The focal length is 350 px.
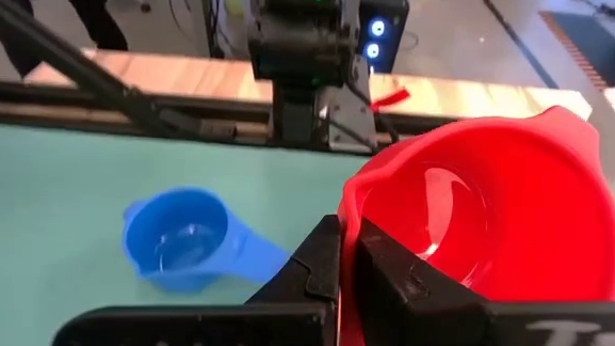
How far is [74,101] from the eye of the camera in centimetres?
39.5

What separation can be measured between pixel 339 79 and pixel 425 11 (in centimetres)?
267.5

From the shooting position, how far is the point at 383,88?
1.526 ft

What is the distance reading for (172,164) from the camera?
13.63 inches

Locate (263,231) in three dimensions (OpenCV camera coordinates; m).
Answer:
(-0.037, 0.050, 0.301)

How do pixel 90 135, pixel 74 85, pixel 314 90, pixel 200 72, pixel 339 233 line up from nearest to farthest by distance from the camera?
pixel 339 233, pixel 314 90, pixel 90 135, pixel 74 85, pixel 200 72

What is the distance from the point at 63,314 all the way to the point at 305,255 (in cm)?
25.9

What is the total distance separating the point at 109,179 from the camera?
0.333m

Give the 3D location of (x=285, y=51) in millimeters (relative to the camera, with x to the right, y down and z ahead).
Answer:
(-17, -96, 278)

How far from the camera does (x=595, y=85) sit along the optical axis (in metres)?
2.010

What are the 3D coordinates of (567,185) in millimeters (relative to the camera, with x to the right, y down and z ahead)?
(86, 4, 112)

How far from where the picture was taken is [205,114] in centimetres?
39.1

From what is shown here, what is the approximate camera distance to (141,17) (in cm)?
241.5

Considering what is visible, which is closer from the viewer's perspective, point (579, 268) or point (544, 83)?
point (579, 268)

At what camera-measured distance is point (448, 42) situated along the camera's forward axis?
2.286m

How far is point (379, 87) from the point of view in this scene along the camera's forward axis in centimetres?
46.7

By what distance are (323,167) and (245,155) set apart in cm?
8.0

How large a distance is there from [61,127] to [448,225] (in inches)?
15.76

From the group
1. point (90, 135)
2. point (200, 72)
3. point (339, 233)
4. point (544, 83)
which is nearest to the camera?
point (339, 233)

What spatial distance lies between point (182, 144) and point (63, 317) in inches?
7.04

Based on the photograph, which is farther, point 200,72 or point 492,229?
point 200,72

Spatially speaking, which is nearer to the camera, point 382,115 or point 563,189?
point 563,189

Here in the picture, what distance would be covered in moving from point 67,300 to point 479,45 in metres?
2.591
